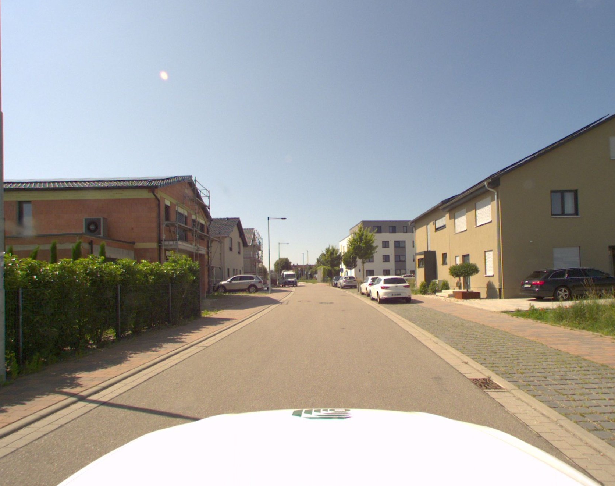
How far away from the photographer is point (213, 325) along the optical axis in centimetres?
1078

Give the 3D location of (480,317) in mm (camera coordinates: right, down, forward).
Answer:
(5680, 2425, 11375)

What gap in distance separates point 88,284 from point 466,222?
20695mm

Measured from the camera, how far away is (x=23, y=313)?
5724 mm

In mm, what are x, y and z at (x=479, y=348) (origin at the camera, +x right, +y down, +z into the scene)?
(3512, 2120, 7016)

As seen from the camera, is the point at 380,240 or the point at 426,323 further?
the point at 380,240

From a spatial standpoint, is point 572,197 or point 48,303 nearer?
point 48,303

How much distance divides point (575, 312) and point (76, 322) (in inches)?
472

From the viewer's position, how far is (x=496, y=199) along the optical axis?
18457mm

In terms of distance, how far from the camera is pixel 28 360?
574 centimetres

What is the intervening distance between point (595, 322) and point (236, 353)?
876cm

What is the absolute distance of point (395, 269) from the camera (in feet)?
234

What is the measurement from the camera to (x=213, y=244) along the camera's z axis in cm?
3371

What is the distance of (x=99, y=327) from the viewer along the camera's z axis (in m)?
7.54

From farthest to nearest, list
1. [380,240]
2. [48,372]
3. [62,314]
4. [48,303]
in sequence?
1. [380,240]
2. [62,314]
3. [48,303]
4. [48,372]

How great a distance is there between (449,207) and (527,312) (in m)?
13.5

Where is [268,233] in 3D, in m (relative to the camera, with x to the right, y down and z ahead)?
(-3.30, -0.70, 30.68)

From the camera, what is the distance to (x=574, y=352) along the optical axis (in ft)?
20.4

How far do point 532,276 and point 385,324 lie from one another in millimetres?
9272

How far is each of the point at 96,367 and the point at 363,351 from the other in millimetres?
4833

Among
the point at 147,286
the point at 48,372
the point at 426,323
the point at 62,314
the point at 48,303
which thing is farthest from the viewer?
the point at 426,323

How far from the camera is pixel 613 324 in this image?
8.03 meters

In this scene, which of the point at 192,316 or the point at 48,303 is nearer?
the point at 48,303
